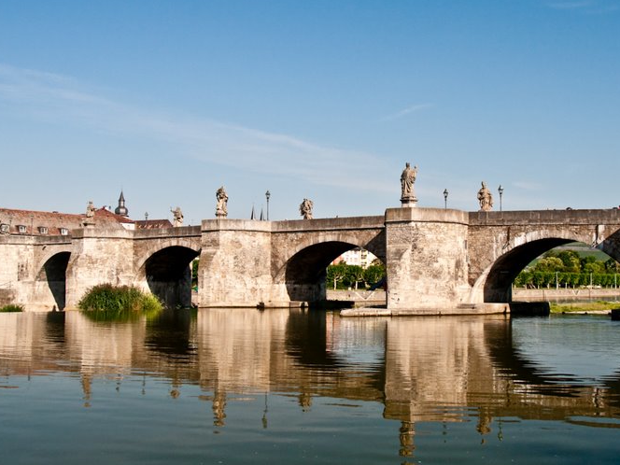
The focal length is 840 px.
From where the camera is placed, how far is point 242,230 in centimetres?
3971

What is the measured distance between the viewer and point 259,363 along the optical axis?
16.8 m

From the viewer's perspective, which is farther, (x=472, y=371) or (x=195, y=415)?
(x=472, y=371)

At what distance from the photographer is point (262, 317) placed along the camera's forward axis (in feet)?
108

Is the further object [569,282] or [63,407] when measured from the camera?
[569,282]

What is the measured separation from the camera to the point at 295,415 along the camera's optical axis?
10.9 m

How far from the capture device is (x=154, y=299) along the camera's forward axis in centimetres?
4497

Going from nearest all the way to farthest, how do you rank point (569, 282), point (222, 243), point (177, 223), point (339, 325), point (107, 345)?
point (107, 345), point (339, 325), point (222, 243), point (177, 223), point (569, 282)

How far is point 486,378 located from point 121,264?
33.7 m

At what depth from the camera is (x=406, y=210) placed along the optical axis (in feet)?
105

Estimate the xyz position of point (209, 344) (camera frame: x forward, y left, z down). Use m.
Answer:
(21.62, 2.57, 2.86)

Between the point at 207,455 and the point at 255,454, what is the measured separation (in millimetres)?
495

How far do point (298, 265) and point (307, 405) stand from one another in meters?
29.1

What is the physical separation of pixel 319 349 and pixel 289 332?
5486 millimetres

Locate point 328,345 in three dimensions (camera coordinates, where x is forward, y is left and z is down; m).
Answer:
(20.68, -0.45, 2.80)

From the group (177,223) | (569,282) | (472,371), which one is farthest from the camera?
(569,282)

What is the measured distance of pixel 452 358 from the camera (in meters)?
17.3

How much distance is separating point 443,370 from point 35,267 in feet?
134

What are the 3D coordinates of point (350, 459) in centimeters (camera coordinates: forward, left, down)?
(845, -41, 230)

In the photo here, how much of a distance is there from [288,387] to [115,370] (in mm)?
4264

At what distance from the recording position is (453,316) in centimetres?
3141

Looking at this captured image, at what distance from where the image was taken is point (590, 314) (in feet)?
122

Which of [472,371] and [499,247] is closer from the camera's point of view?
[472,371]
